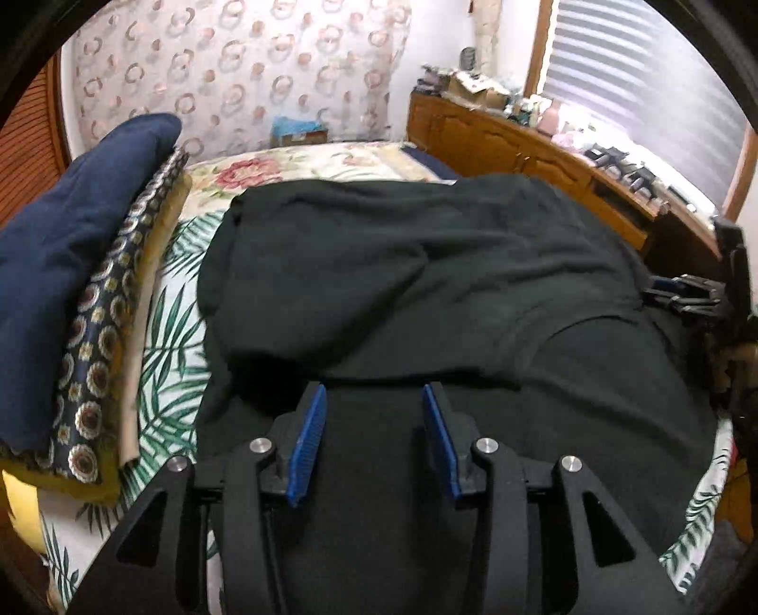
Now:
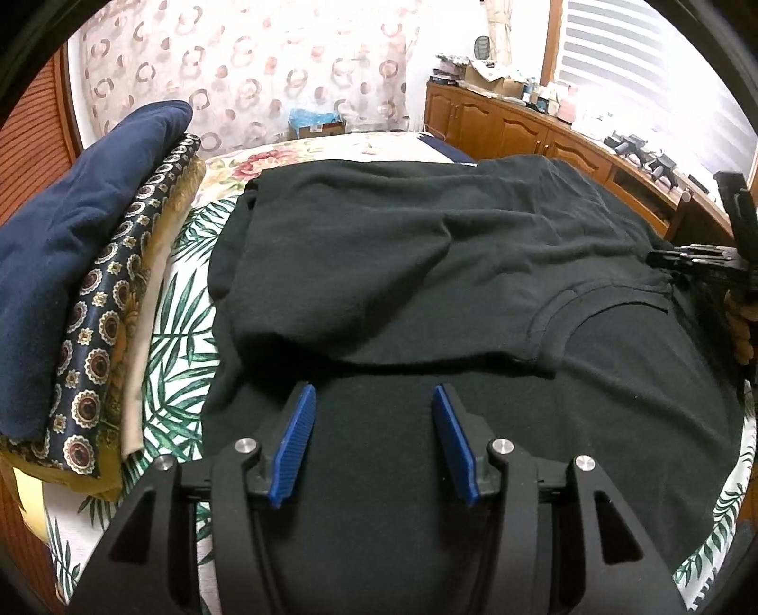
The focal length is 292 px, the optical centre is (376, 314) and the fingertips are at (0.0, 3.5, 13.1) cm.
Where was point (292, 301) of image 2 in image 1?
[278, 318]
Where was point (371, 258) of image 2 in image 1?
[351, 277]
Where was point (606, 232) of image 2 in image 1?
[579, 249]
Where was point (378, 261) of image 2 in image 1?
[357, 281]
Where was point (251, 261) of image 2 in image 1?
[239, 279]
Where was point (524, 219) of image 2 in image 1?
[498, 238]
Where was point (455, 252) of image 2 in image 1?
[430, 272]
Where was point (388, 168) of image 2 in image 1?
[368, 188]
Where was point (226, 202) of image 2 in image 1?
[212, 217]
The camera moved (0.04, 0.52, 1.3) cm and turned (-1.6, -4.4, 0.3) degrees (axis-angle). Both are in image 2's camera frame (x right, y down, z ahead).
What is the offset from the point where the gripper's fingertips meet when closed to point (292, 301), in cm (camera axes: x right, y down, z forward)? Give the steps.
Match in image 1: (278, 318)
Lens distortion: too large to triangulate
Depth ~ 12.1 cm
Right of the camera = (x - centre x) * depth / focal length = (292 - 376) * 12.1 / 292 = -3.5 cm
Down from the camera = (y - centre y) * depth / focal length = (301 - 314) * 12.1 / 292 = -0.5 cm
Offset = (right, down, depth) - fingertips = (-3.5, -0.5, 12.1) - (0.0, 3.5, 13.1) = (-3.5, -4.0, -1.0) cm
Between the fingers? no
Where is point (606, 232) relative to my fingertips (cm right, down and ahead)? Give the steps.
Match in image 1: (579, 249)
Lens distortion: too large to triangulate
Depth ~ 21.3 cm
Right of the camera ~ 22.7 cm
Down from the camera ~ -8.0 cm
Offset = (right, down, depth) - fingertips = (22.7, -8.0, 21.3) - (0.0, 3.5, 13.1) = (22.7, -11.5, 8.2) cm
Between the fingers? no
